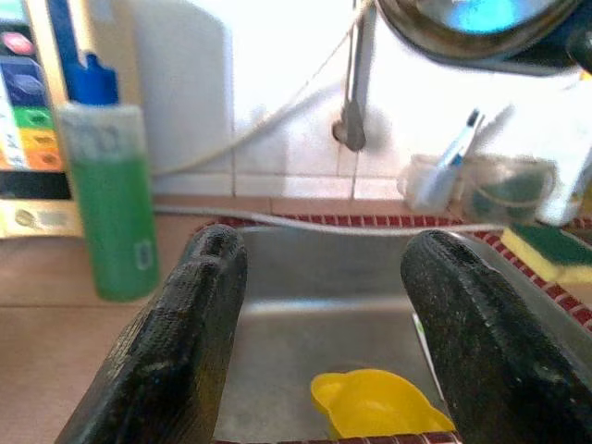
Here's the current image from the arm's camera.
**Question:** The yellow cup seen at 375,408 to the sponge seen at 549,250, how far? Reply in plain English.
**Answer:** The sponge seen at 549,250 lies at a distance from the yellow cup seen at 375,408 of about 27.2 centimeters.

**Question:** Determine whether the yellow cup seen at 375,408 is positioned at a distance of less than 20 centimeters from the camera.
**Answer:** Nope

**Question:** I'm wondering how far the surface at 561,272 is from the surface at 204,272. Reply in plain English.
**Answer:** Measured in 3D, the distance from the surface at 204,272 to the surface at 561,272 is 46.2 centimeters.

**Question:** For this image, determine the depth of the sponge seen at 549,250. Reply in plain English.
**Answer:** The camera's distance to the sponge seen at 549,250 comes out to 43.2 centimeters.

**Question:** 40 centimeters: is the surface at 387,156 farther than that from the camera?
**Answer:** Yep

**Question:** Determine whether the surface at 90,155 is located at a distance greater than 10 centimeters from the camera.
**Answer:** Yep

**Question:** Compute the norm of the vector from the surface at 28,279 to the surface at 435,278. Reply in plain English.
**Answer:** Measured in 3D, the distance from the surface at 28,279 to the surface at 435,278 is 39.3 centimeters.

